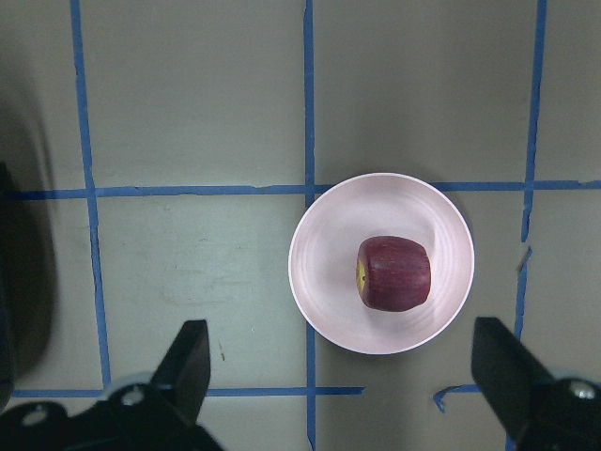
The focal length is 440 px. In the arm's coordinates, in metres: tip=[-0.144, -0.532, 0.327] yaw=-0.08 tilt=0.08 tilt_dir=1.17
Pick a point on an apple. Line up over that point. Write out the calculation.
Apple: pixel (392, 263)
Where the gripper would land: (318, 222)
Error right in the image ≈ 0.068 m
Error up in the image ≈ -0.033 m
Image right, in the arm's axes = (cos(yaw), sin(yaw)) = (cos(-0.08), sin(-0.08)) = (0.997, -0.080)
Image up, in the arm's axes = (-sin(yaw), cos(yaw)) = (0.080, 0.997)
Move = error right × image right + error up × image up = 0.068 × (0.997, -0.080) + (-0.033) × (0.080, 0.997) = (0.065, -0.038) m
New position = tip + move = (-0.144, -0.532) + (0.065, -0.038) = (-0.079, -0.570) m
Length of the move = √(0.065² + (-0.038)²) = 0.075 m
Lined up before moving (within 0.02 m)? 0.075 ≥ 0.02, so no
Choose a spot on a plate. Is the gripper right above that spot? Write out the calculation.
Plate: pixel (368, 206)
Where the gripper would land: (318, 222)
Error right in the image ≈ 0.055 m
Error up in the image ≈ 0.015 m
Image right, in the arm's axes = (cos(yaw), sin(yaw)) = (cos(-0.08), sin(-0.08)) = (0.997, -0.080)
Image up, in the arm's axes = (-sin(yaw), cos(yaw)) = (0.080, 0.997)
Move = error right × image right + error up × image up = 0.055 × (0.997, -0.080) + 0.015 × (0.080, 0.997) = (0.056, 0.011) m
New position = tip + move = (-0.144, -0.532) + (0.056, 0.011) = (-0.088, -0.521) m
Length of the move = √(0.056² + 0.011²) = 0.057 m
Lined up (within 0.02 m)? 0.057 ≥ 0.02, so no
